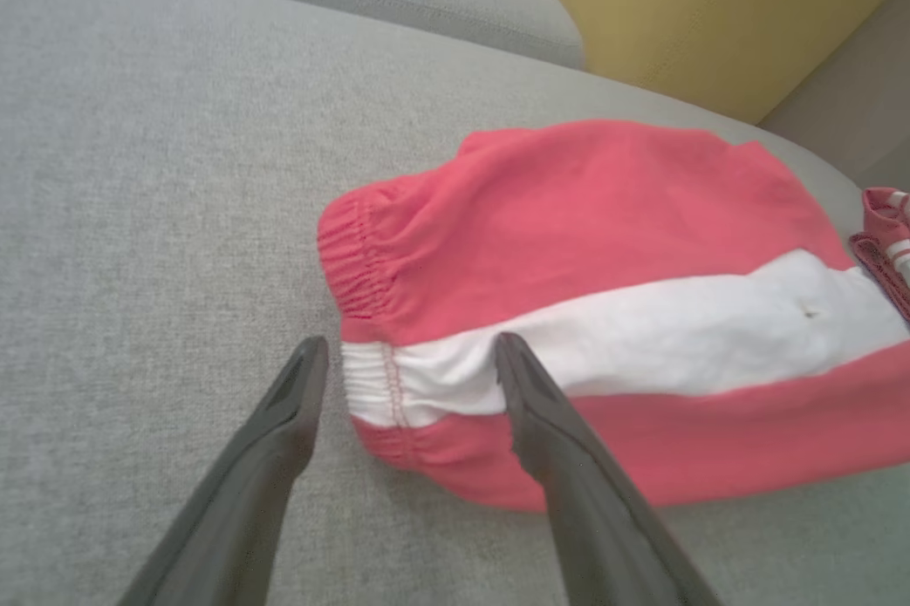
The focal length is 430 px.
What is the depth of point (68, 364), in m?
0.112
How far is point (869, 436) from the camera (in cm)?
13.3
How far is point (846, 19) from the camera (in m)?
0.528
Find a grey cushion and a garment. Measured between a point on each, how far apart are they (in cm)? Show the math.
Grey cushion: at (116, 127), depth ≈ 16.0 cm
Garment: at (628, 241), depth ≈ 12.1 cm
Offset in the image plane ≈ 18.3 cm
Depth offset = 16.0 − 12.1 = 3.9 cm
Distance = √(offset in the image plane² + depth offset²) = √(18.3² + 3.9²) = 18.7 cm
